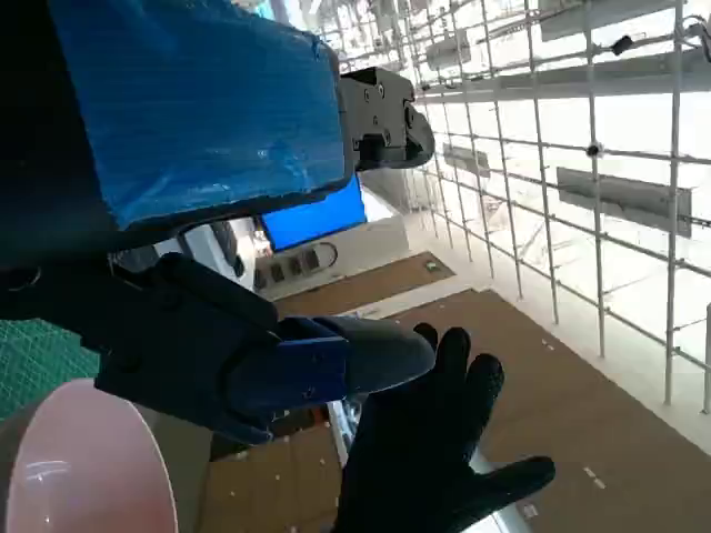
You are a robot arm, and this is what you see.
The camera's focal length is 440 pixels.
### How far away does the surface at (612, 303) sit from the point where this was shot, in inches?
135

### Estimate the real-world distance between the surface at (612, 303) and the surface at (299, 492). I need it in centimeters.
275

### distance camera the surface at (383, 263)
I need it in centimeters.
525

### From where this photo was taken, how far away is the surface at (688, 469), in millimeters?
2075

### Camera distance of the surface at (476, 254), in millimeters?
5039

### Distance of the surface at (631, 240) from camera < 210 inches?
yep

